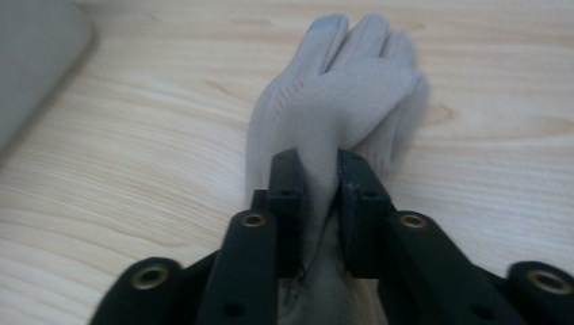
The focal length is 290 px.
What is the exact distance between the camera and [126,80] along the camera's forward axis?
196 mm

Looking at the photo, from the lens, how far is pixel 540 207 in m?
0.12

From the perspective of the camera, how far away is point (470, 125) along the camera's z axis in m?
0.14

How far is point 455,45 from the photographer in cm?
16.5

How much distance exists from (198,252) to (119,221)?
0.05 m

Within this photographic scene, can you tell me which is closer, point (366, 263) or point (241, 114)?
point (366, 263)

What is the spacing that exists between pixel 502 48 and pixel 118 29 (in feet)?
0.85

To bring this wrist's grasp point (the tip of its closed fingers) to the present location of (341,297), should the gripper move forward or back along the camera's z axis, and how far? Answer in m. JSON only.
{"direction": "back", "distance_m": 0.023}

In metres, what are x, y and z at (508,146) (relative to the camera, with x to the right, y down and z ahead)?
(0.101, -0.007, 0.132)

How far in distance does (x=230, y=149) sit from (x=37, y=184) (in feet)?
0.37

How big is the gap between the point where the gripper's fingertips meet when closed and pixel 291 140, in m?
0.02

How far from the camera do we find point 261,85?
17.4 cm

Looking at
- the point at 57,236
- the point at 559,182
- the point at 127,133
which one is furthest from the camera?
the point at 127,133

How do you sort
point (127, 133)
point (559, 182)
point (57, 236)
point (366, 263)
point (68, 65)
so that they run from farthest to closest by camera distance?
point (68, 65)
point (127, 133)
point (57, 236)
point (559, 182)
point (366, 263)

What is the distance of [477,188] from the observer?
0.411ft

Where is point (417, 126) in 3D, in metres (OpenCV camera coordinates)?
(0.063, -0.017, 0.140)

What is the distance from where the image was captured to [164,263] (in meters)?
0.06

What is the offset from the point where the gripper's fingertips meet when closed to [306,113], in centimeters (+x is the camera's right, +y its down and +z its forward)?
(-0.1, -2.8, 0.6)

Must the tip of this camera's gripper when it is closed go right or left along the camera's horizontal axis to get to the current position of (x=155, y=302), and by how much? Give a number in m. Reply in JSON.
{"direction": "left", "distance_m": 0.033}

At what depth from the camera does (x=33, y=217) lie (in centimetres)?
15.6

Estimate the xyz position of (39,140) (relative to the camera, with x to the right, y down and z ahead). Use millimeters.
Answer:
(-153, -14, 182)

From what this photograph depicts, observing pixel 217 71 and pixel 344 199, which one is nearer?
pixel 344 199

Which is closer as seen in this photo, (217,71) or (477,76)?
(477,76)

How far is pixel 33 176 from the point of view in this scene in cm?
16.9

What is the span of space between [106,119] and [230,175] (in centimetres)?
9.6

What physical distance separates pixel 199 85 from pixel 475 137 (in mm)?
154

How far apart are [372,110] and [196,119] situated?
0.10 meters
